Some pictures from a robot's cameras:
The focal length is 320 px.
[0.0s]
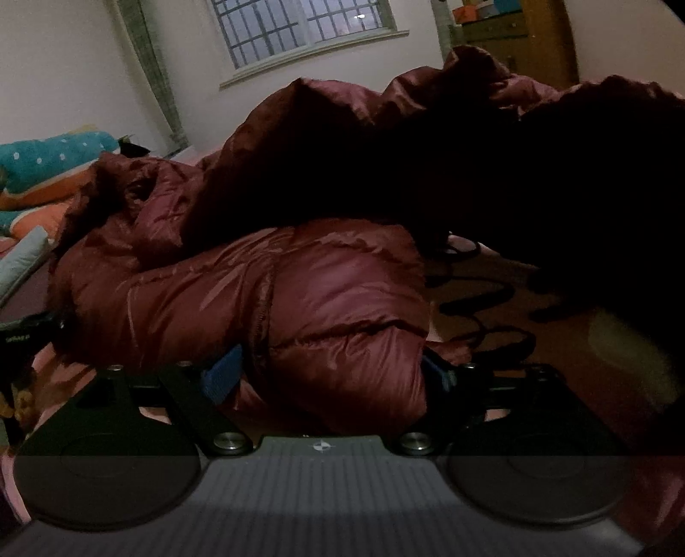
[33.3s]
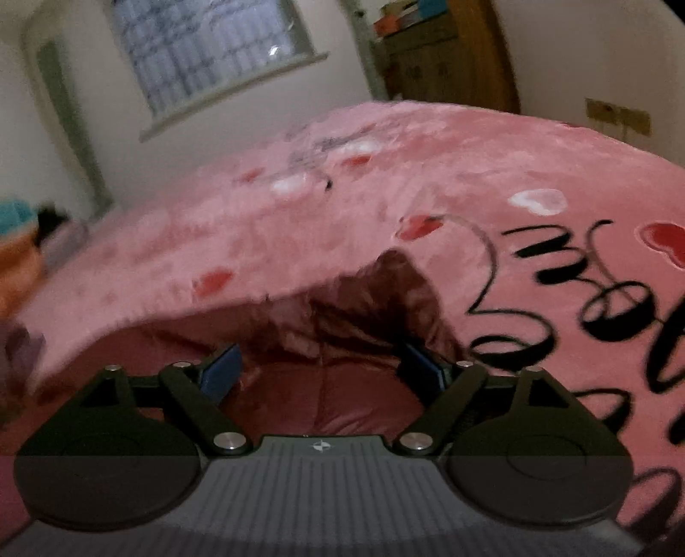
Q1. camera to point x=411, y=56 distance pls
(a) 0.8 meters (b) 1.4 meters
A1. (b)

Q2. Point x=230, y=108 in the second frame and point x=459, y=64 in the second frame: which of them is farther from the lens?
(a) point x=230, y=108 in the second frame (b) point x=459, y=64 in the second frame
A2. (a)

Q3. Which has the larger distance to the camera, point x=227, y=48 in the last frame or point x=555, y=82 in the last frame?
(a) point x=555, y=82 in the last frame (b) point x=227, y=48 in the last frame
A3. (b)

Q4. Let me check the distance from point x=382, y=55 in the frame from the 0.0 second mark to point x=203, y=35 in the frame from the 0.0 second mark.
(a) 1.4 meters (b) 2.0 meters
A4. (a)

